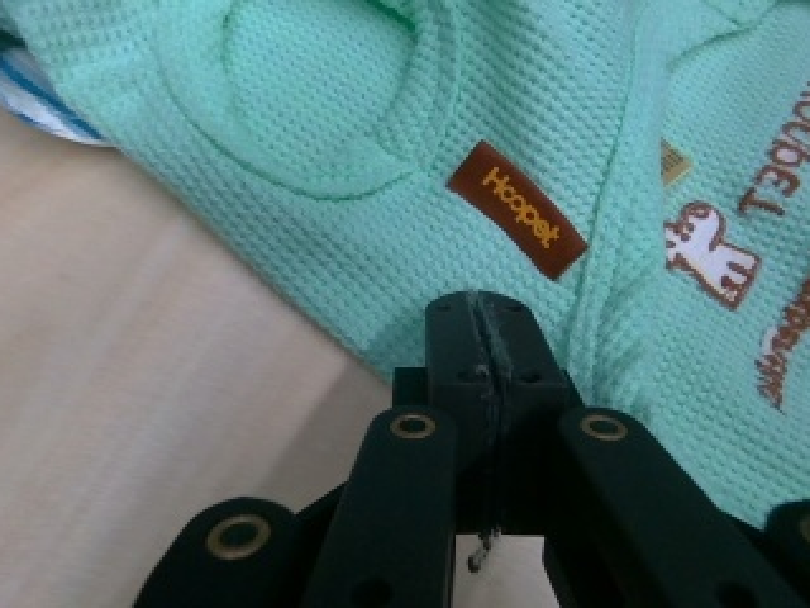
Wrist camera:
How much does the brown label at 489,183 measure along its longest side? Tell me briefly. About 34 mm.
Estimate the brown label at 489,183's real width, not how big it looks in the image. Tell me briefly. 11 mm wide.
